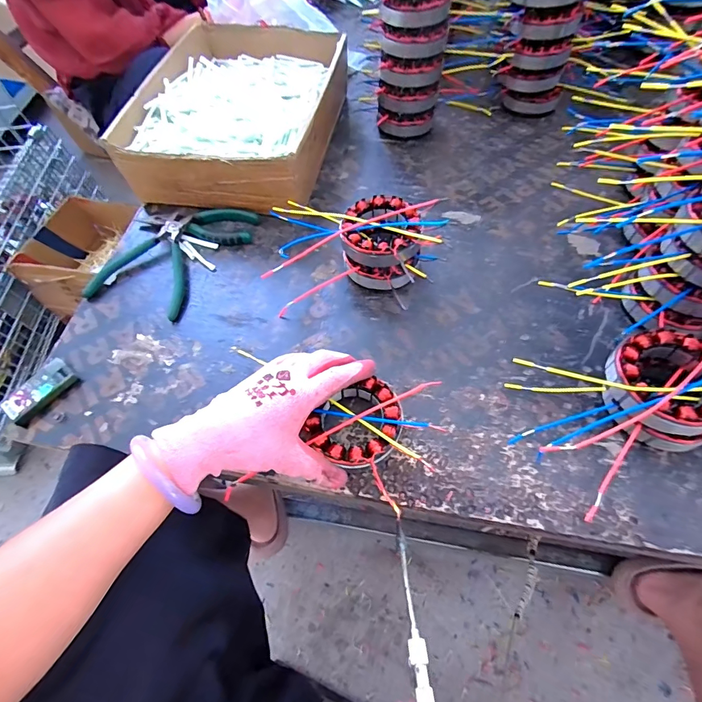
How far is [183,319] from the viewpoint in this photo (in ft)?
1.467

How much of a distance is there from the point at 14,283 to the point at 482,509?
1.060 m

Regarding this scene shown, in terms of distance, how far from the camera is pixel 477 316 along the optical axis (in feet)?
1.410

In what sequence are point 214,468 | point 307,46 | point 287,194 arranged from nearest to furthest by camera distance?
point 214,468 → point 287,194 → point 307,46

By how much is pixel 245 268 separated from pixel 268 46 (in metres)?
0.461

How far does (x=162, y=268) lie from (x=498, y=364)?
406 millimetres

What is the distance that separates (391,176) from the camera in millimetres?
551

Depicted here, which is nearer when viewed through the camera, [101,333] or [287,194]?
[101,333]

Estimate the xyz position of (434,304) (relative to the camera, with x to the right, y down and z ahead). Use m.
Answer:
(0.093, -0.051, 0.440)

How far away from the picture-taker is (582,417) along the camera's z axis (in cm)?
35.2

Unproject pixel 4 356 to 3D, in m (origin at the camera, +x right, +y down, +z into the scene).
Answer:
(-0.784, 0.013, 0.889)

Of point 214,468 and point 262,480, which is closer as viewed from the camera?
point 214,468

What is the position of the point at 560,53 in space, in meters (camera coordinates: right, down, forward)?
(0.282, -0.401, 0.536)

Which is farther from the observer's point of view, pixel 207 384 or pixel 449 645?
pixel 449 645

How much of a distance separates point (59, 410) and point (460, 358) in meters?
0.409

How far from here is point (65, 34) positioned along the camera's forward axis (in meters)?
0.701

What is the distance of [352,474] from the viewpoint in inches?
13.80

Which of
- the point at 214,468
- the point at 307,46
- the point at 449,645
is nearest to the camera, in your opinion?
the point at 214,468

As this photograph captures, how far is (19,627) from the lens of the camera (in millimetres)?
227

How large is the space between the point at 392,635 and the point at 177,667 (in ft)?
1.856

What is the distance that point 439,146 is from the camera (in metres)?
0.585

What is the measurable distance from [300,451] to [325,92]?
460 mm

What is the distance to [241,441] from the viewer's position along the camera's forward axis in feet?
0.921
